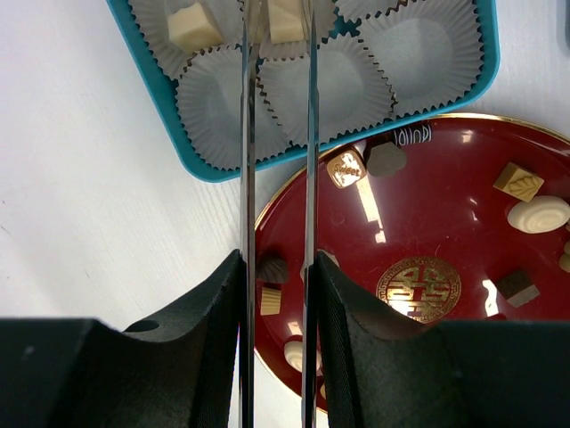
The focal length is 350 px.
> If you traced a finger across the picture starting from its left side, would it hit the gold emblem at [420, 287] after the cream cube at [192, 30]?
Yes.
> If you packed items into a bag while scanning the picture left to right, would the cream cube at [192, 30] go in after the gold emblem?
No.
